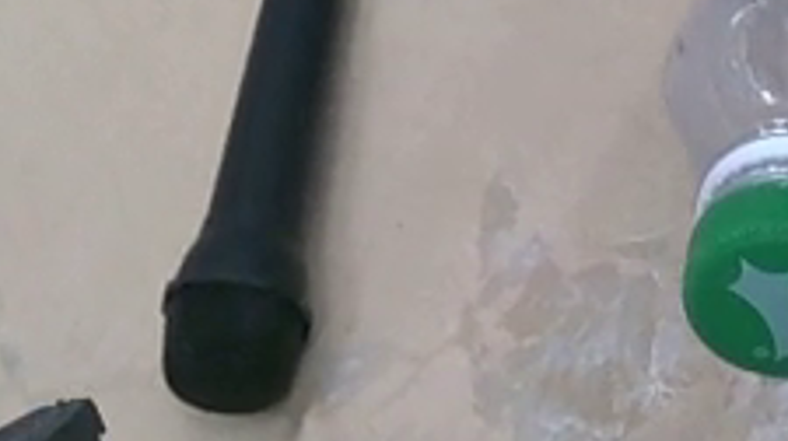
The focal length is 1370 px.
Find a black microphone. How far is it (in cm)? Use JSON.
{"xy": [239, 323], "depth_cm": 43.5}
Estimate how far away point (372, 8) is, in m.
0.546
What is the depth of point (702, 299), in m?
0.207
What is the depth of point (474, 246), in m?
0.478
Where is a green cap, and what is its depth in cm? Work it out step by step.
Pixel: (782, 257)
Edges: (784, 180), (784, 376)
Size in pixels = 376 - 180 = 196 px
Real size ~ 3.0 cm
Distance = focal length * real size / size in pixels = 1370 * 3.0 / 196 = 21.0 cm
